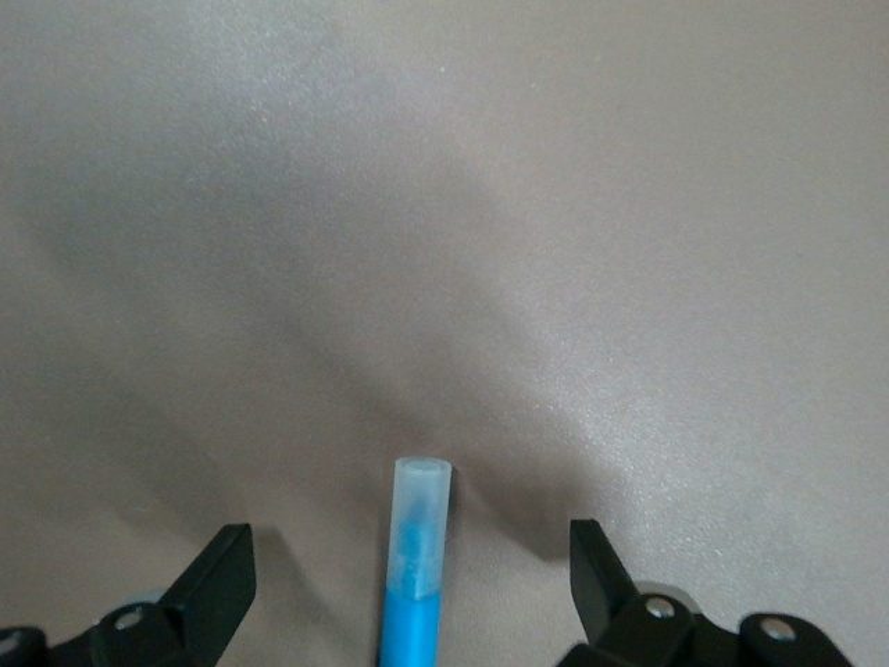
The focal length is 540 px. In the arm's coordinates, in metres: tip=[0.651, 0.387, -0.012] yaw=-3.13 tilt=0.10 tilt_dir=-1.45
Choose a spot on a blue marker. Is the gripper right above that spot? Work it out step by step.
Blue marker: at (421, 492)
Where the gripper would land: (412, 531)
Error right in the image ≈ 0.003 m
Error up in the image ≈ 0.018 m
Image right, in the arm's axes = (cos(yaw), sin(yaw)) = (cos(-3.13), sin(-3.13)) = (-1.000, -0.012)
Image up, in the arm's axes = (-sin(yaw), cos(yaw)) = (0.012, -1.000)
Move = error right × image right + error up × image up = 0.003 × (-1.000, -0.012) + 0.018 × (0.012, -1.000) = (-0.003, -0.018) m
Target = tip + move = (0.651, 0.387) + (-0.003, -0.018) = (0.648, 0.369) m
Distance to move = √((-0.003)² + (-0.018)²) = 0.018 m
Lined up (within 0.02 m)? 0.018 < 0.02, so yes
